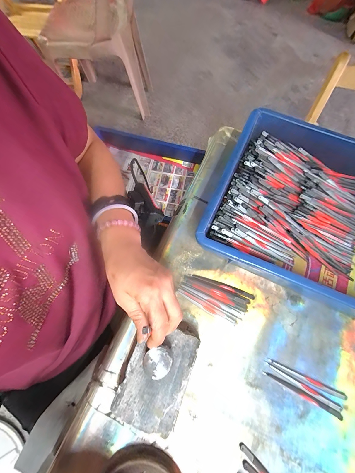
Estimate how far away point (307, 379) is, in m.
0.29
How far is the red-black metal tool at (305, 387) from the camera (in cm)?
28.6
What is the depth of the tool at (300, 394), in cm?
28.3
